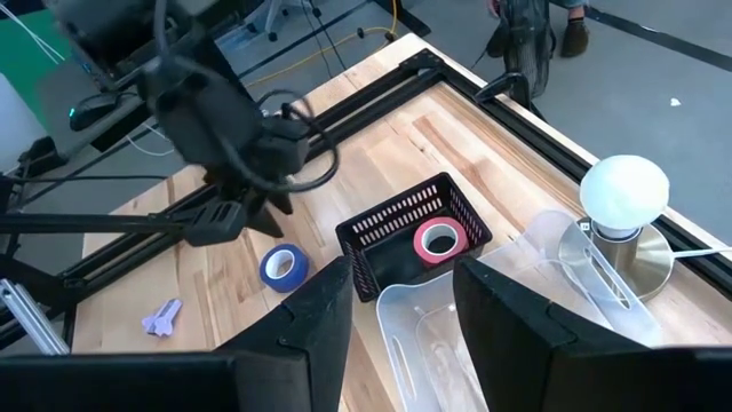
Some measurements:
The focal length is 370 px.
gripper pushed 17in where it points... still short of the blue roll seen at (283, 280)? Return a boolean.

False

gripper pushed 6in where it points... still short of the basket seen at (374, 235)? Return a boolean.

True

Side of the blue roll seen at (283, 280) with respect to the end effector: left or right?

Pretty sure it's left.

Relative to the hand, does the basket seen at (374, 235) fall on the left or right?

Left for the basket seen at (374, 235).

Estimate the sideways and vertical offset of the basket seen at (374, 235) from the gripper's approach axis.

To center the basket seen at (374, 235) on the tool axis, the gripper moves 0.4in to the left and 5.8in down.

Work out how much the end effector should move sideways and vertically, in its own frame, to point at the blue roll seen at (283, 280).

The gripper should go 5.1in to the left and 8.1in down.

